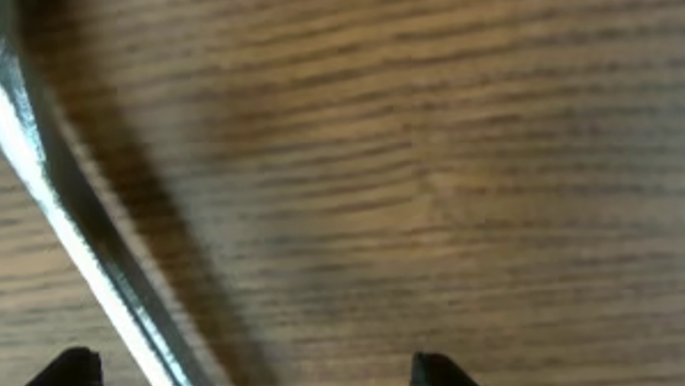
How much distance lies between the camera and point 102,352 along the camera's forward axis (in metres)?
0.13

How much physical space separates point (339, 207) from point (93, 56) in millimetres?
44

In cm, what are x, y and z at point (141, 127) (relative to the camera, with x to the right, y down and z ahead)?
(-3.1, -1.0, 11.1)

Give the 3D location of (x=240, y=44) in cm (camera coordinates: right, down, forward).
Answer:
(-1.5, -2.1, 10.4)

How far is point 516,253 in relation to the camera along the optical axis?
0.385 ft

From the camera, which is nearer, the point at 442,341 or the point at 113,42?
the point at 113,42

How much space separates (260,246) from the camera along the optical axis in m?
0.12

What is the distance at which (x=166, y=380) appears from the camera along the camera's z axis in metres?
0.12

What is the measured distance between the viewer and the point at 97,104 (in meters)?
0.11

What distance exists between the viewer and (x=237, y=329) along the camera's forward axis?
128mm

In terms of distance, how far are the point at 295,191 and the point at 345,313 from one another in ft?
0.08

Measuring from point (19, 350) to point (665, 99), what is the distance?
0.11 m

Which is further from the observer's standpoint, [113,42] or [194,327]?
[194,327]

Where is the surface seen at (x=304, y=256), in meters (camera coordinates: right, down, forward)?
(-0.006, 0.010, 0.120)

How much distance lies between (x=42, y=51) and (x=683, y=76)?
0.09 metres

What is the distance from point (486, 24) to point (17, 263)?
0.09 metres

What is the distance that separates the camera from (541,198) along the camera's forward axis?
113 mm

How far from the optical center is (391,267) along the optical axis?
0.12 metres

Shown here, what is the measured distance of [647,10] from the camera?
9.9 centimetres

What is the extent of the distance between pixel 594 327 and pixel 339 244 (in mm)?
41
